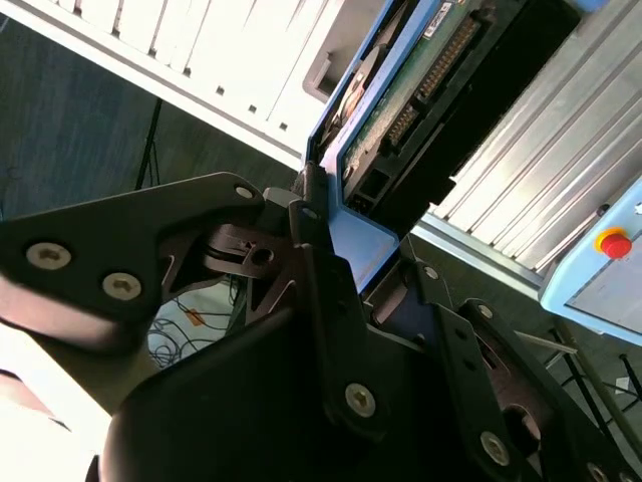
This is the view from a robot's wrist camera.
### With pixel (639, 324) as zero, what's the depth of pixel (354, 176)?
-43 centimetres

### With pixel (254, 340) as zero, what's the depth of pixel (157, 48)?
35 centimetres

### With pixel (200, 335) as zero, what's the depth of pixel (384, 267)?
-147 centimetres

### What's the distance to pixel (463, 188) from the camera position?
49 centimetres

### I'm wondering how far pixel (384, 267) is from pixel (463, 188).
40 centimetres

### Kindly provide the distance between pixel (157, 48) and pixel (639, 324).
72 centimetres

